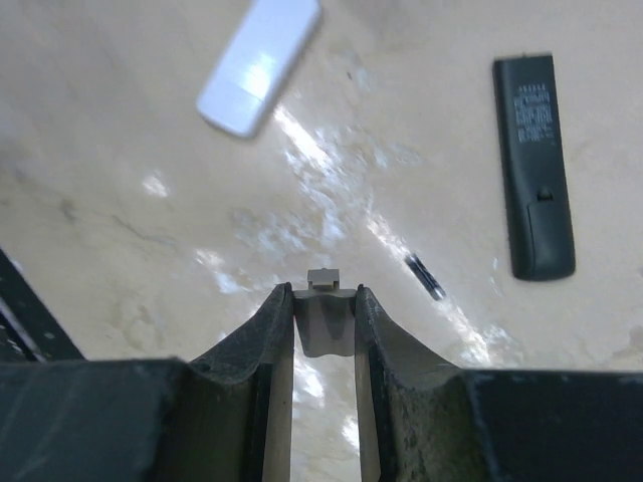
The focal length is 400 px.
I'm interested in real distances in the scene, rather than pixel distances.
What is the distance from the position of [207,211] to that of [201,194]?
1.6 cm

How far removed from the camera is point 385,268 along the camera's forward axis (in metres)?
0.330

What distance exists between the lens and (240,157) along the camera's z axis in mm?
342

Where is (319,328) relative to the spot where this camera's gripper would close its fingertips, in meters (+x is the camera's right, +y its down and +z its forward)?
(-0.002, 0.014, 0.006)

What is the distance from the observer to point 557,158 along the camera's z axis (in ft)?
1.013

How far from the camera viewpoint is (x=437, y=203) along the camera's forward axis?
1.080 feet

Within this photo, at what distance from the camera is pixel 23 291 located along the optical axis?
1.149 feet

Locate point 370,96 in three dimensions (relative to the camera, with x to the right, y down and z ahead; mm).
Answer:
(35, -128, 336)

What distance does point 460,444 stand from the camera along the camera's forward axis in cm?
4.1

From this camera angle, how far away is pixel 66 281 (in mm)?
348

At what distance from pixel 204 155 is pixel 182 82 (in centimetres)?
6.9

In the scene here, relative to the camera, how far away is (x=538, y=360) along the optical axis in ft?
1.046

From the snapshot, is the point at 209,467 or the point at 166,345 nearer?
the point at 209,467

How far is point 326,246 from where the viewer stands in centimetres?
33.4

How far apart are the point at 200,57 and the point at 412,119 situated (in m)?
0.195

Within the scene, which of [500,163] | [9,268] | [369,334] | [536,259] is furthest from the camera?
[9,268]

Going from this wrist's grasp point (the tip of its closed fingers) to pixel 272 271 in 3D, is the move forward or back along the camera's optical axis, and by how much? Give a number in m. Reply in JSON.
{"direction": "forward", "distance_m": 0.187}

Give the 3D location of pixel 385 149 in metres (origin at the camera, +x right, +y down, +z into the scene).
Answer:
(0.047, -0.083, 0.334)

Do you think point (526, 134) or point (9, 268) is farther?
point (9, 268)

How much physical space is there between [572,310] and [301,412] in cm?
23.7

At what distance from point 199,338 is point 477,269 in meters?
0.241

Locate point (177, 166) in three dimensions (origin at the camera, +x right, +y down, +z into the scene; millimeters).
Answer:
(-133, -71, 345)

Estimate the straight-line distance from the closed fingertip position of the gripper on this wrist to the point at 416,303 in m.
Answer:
0.194

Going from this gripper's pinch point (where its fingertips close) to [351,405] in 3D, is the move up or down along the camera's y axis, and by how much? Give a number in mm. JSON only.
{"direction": "down", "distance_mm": 113}

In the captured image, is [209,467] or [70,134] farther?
[70,134]

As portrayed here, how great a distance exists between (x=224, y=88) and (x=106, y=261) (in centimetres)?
18.2

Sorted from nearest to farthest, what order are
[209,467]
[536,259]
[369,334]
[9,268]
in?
[209,467], [369,334], [536,259], [9,268]
